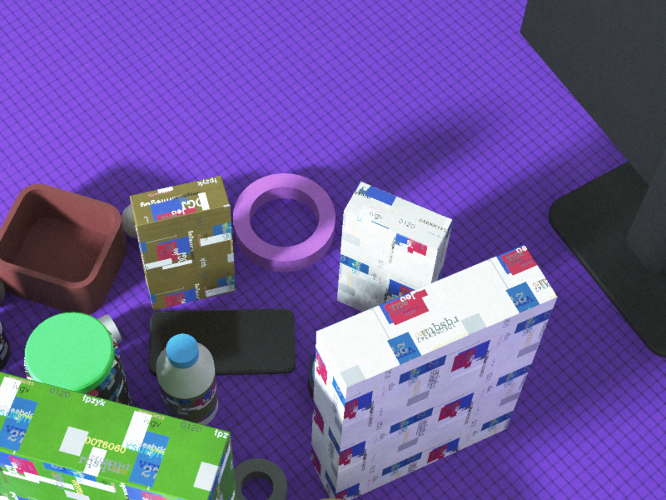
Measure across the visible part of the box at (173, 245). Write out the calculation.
Physical size: about 9.1 cm
Edge pixels: (140, 253), (231, 233)
Size in pixels = sqrt((231 - 140)^2 + (253 - 233)^2) = 93 px
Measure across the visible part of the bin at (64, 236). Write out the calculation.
Physical size: about 12.1 cm
Edge pixels: (43, 304), (78, 194)
Size in pixels = sqrt((78 - 43)^2 + (304 - 194)^2) = 115 px
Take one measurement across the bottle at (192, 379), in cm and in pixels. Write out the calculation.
Physical size: about 5.4 cm
Edge pixels: (158, 383), (215, 377)
Size in pixels = sqrt((215 - 158)^2 + (383 - 377)^2) = 57 px
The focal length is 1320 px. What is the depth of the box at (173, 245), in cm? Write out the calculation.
Distance from the camera = focal length * physical size / size in pixels = 1320 * 9.1 / 93 = 129.2 cm
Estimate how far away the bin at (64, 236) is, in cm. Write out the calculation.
Distance from the camera = focal length * physical size / size in pixels = 1320 * 12.1 / 115 = 138.9 cm
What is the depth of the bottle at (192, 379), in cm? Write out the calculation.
Distance from the camera = focal length * physical size / size in pixels = 1320 * 5.4 / 57 = 125.1 cm
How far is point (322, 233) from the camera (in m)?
1.421
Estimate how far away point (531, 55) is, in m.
1.580
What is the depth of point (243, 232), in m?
1.418
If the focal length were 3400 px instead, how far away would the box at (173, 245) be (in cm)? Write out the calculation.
Distance from the camera = focal length * physical size / size in pixels = 3400 * 9.1 / 93 = 332.7 cm
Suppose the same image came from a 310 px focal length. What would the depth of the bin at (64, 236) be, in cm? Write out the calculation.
Distance from the camera = focal length * physical size / size in pixels = 310 * 12.1 / 115 = 32.6 cm
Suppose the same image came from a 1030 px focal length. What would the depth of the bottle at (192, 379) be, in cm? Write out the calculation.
Distance from the camera = focal length * physical size / size in pixels = 1030 * 5.4 / 57 = 97.6 cm
